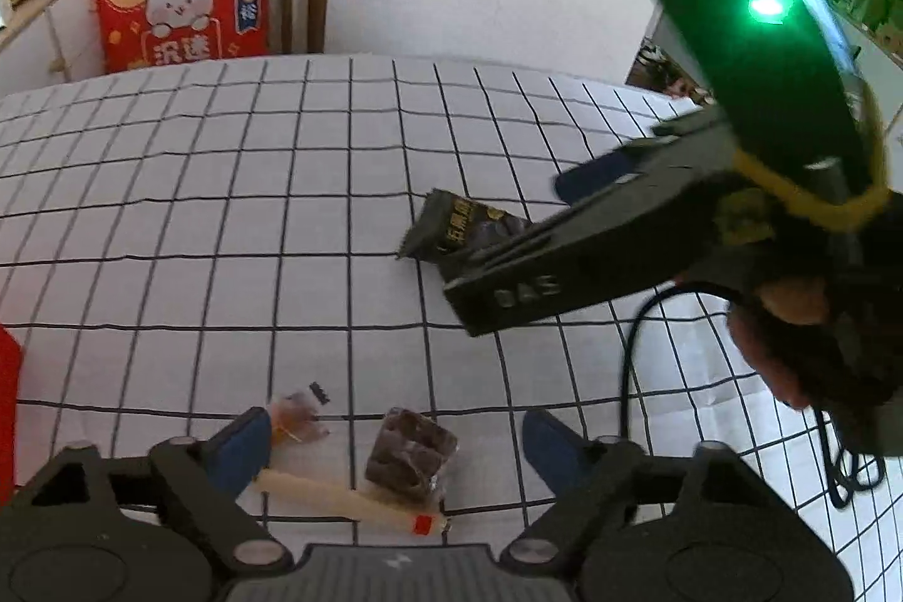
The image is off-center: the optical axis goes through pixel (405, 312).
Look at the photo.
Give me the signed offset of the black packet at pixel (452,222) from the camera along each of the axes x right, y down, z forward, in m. 0.027, -0.043, 0.243
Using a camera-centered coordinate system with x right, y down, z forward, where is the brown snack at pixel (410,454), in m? 0.004, 0.059, 0.178
